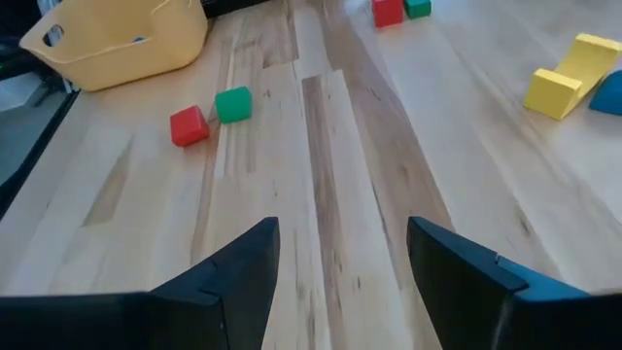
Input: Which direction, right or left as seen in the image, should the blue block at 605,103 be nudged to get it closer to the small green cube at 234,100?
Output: Left
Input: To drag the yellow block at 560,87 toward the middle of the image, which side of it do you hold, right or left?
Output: Left
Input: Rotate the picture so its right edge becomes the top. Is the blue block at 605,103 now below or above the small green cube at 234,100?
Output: Above
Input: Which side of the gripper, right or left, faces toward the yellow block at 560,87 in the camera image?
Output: Right
